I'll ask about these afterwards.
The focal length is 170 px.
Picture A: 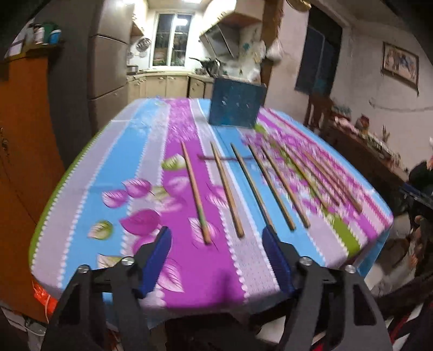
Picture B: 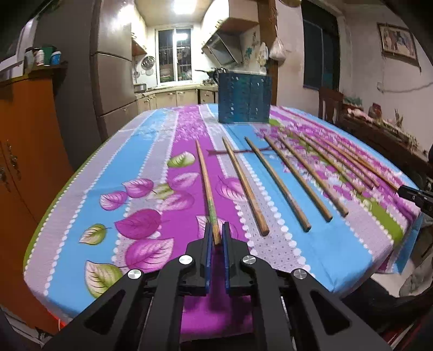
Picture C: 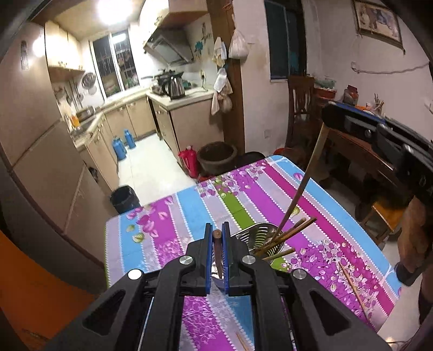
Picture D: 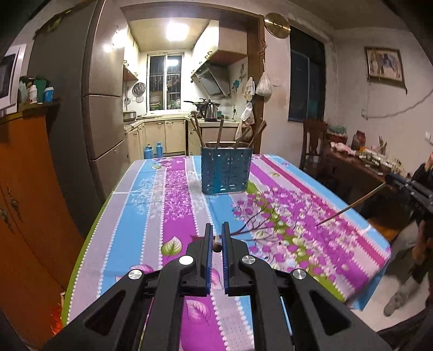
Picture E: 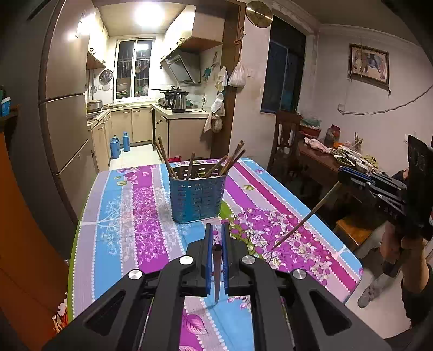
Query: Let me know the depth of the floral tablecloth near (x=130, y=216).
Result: 44.5 cm
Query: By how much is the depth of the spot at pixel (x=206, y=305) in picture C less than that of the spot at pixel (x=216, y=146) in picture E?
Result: 158.6 cm
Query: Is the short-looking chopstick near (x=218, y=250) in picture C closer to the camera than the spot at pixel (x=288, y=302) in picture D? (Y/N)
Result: N
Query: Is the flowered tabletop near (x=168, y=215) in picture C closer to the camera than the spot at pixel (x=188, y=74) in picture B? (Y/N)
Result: Y
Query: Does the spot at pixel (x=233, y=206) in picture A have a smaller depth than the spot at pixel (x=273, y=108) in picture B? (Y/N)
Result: Y
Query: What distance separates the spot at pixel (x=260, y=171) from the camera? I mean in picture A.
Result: 30.5 cm
